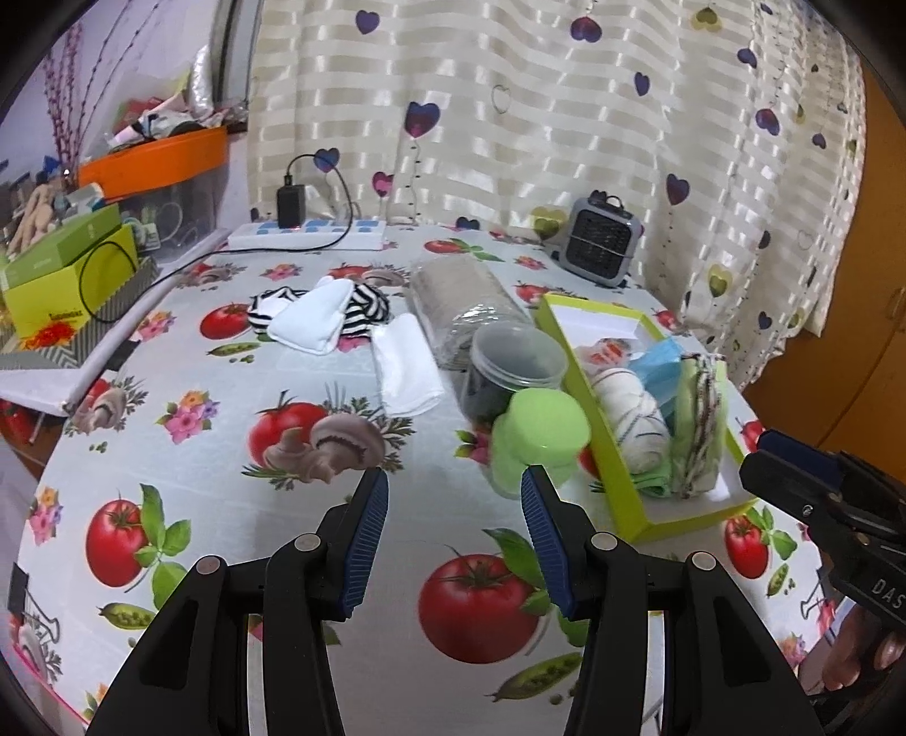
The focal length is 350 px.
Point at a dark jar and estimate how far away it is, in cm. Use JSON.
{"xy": [507, 374], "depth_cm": 22.2}
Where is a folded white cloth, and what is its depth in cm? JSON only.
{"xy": [405, 371], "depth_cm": 26.8}
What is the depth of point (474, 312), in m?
0.269
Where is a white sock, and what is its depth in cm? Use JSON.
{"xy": [312, 320], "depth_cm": 27.8}
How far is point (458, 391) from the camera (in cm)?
28.8
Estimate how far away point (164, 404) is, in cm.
22.2
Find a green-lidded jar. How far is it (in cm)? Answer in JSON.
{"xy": [535, 436], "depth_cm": 18.6}
